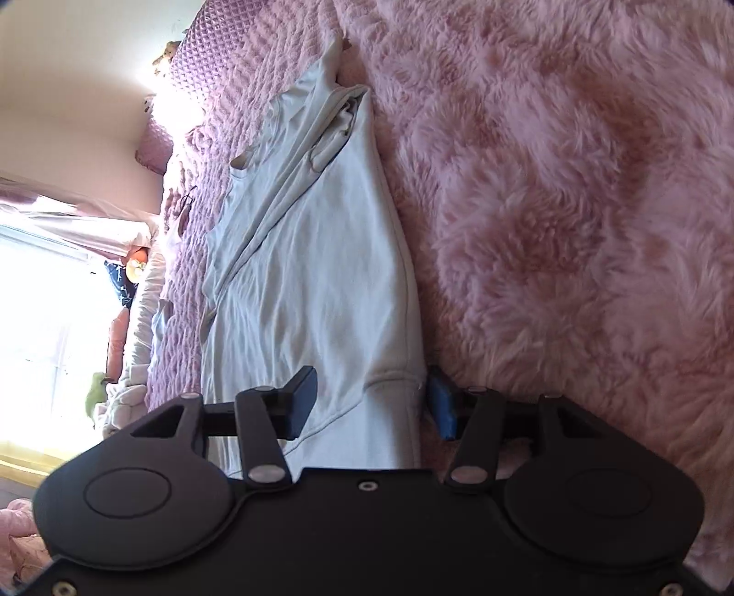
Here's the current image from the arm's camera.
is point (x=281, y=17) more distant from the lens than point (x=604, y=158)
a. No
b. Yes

b.

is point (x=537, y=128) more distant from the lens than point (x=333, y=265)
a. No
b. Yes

a.

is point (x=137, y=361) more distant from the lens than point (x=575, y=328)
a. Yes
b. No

a.

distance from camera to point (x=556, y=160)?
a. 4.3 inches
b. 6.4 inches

a.

